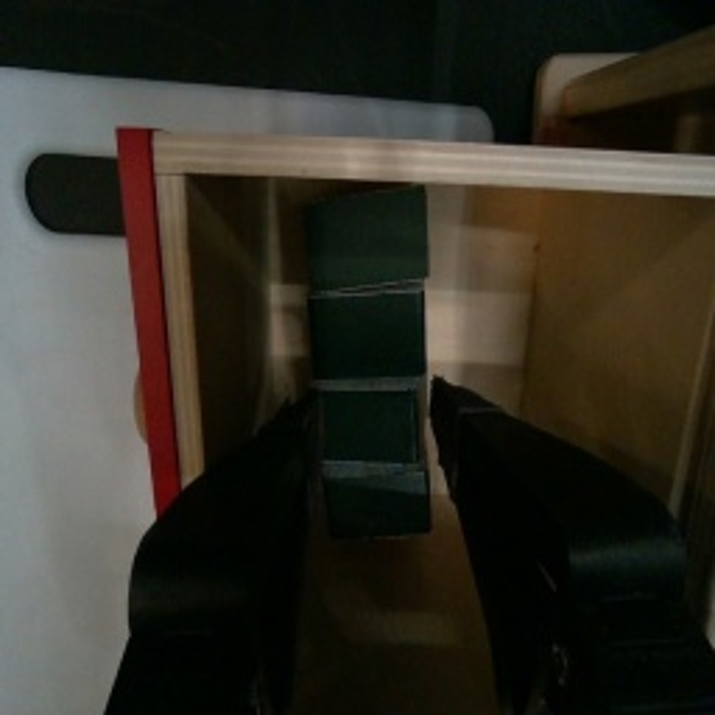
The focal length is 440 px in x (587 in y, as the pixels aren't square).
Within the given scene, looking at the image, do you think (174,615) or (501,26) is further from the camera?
(501,26)

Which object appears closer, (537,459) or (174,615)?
(174,615)

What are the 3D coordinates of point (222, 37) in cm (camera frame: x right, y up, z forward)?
(-4.8, 8.2, 15.0)

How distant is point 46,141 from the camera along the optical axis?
0.153 m

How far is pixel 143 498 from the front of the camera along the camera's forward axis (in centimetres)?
18.6

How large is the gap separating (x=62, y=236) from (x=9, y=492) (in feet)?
0.283

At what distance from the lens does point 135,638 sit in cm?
7.0

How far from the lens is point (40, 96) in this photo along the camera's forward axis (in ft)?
0.490

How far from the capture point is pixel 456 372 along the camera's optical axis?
17.8 centimetres

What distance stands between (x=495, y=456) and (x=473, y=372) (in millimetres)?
82

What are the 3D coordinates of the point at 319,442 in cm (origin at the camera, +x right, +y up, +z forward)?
(-1.2, -2.0, 13.2)

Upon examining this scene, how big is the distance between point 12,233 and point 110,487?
0.082 metres

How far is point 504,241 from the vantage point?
167 mm

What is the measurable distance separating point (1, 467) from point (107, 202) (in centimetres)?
9.6

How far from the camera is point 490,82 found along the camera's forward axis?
16.0 cm

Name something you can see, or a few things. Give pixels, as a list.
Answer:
- dark sushi roll (370,358)

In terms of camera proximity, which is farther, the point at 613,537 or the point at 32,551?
the point at 32,551

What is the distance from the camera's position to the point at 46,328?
0.167 metres
